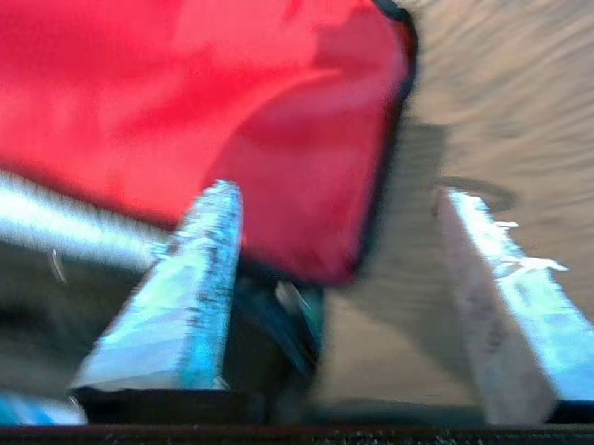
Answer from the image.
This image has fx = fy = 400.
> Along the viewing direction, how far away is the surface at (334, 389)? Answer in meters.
0.488 m.
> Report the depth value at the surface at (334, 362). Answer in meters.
0.459 m.
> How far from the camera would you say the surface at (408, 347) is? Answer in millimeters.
434 mm.
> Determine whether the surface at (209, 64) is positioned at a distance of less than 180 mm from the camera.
No.
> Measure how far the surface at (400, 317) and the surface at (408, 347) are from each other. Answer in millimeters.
47 mm.
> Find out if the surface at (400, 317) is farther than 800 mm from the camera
No.
